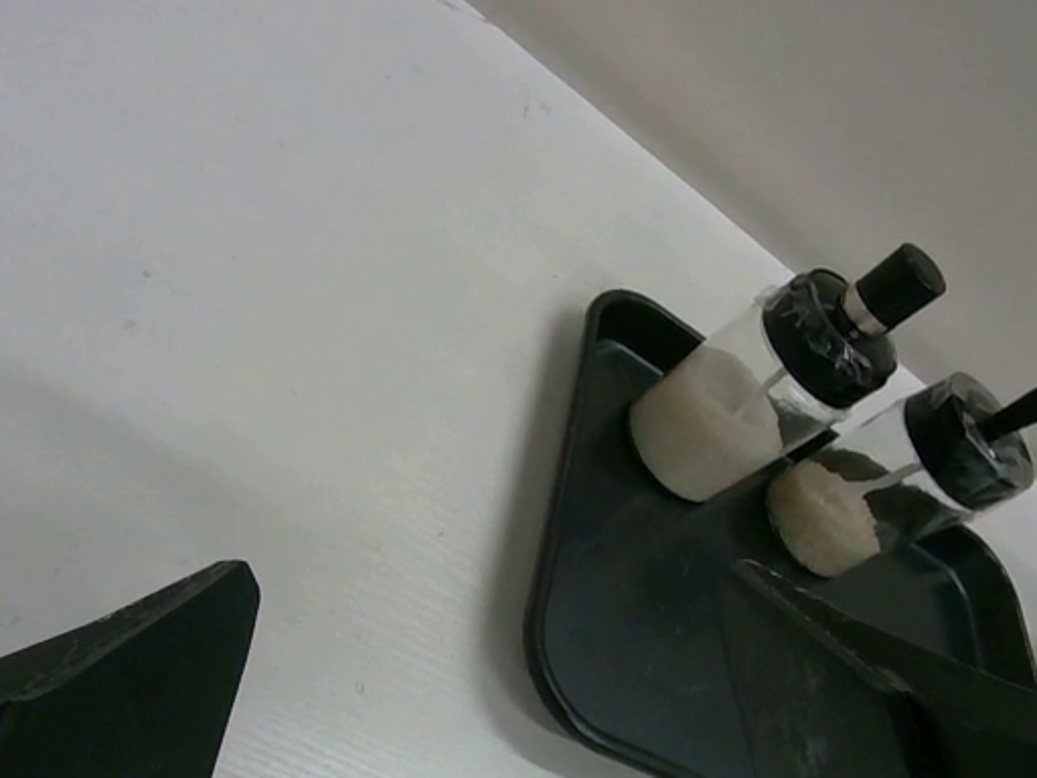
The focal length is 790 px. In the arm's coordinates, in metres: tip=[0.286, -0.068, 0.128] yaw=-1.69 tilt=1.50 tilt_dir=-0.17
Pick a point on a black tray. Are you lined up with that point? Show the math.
Black tray: at (624, 612)
Spot straight below the gripper: (266, 737)
Error right in the picture: about 0.139 m
Error up in the picture: about 0.074 m
Picture right, in the arm's axes = (cos(yaw), sin(yaw)) = (cos(-1.69), sin(-1.69)) = (-0.119, -0.993)
Picture up, in the arm's axes = (-sin(yaw), cos(yaw)) = (0.993, -0.119)
Move = error right * picture right + error up * picture up = 0.139 * (-0.119, -0.993) + 0.074 * (0.993, -0.119) = (0.057, -0.147) m
Target = tip + move = (0.286, -0.068) + (0.057, -0.147) = (0.343, -0.215) m
Length of the move = sqrt(0.057^2 + (-0.147)^2) = 0.158 m
Lined up (within 0.02 m)? 0.158 >= 0.02, so no
